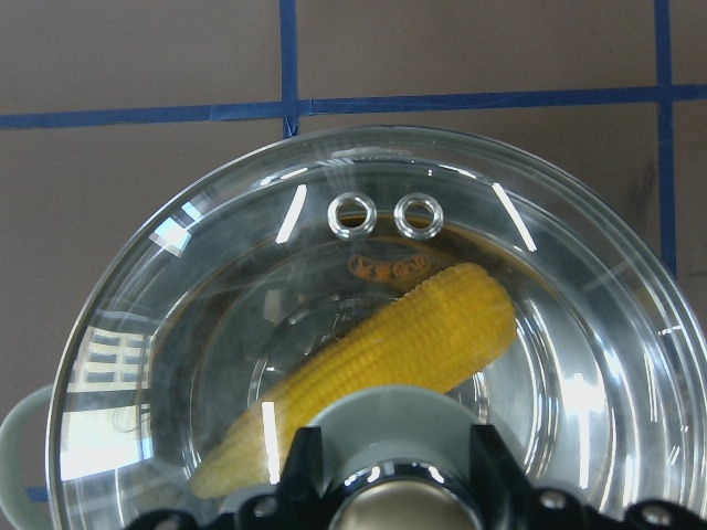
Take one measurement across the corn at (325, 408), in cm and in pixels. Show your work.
Actual span ≈ 16.3 cm
Edges: (196, 494), (504, 291)
Span in pixels = √((504 − 196)² + (494 − 291)²) = 369 px
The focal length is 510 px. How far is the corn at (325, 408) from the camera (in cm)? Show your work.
Depth = focal length × actual span ÷ span in pixels = 510 × 16.3 ÷ 369 = 22.5 cm
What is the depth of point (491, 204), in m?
0.194
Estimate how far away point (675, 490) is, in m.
0.189
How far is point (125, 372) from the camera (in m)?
0.194
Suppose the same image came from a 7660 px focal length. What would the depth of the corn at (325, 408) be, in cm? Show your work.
Depth = focal length × actual span ÷ span in pixels = 7660 × 16.3 ÷ 369 = 338.4 cm
